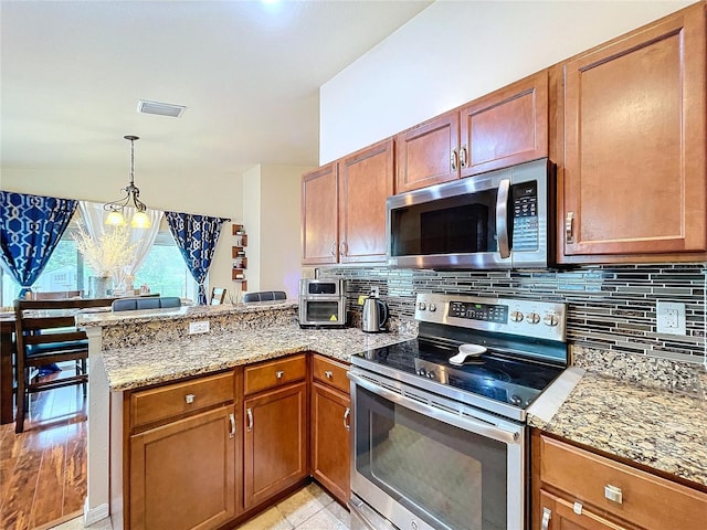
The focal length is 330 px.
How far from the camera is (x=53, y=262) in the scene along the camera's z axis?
13.7 feet

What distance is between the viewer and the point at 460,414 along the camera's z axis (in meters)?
1.17

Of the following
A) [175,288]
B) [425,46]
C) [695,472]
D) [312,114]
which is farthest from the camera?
[175,288]

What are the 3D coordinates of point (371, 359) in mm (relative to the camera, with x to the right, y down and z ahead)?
(85, 442, 1558)

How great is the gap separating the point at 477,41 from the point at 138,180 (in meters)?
4.80

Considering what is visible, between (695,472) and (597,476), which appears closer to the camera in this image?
(695,472)

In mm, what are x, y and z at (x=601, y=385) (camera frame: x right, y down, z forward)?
(922, 450, 1236)

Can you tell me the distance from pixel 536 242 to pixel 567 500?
82 centimetres

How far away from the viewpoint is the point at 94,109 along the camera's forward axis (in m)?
2.76

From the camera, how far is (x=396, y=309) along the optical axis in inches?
88.6

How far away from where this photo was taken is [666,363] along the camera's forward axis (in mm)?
1230

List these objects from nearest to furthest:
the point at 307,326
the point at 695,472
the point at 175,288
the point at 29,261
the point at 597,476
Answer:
the point at 695,472 < the point at 597,476 < the point at 307,326 < the point at 29,261 < the point at 175,288

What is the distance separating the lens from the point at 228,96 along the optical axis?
2.71 meters

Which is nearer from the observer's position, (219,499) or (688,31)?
(688,31)

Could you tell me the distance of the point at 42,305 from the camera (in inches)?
107

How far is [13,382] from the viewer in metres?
2.98

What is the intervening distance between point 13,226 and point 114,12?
349cm

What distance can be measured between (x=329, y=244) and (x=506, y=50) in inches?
56.2

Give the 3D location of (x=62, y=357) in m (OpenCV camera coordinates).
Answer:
(-2.56, 0.81, 2.93)

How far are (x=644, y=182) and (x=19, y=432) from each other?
4226 mm

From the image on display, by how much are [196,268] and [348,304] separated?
358 centimetres

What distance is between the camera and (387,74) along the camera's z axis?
2.22 m

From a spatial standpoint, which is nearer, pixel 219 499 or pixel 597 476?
pixel 597 476
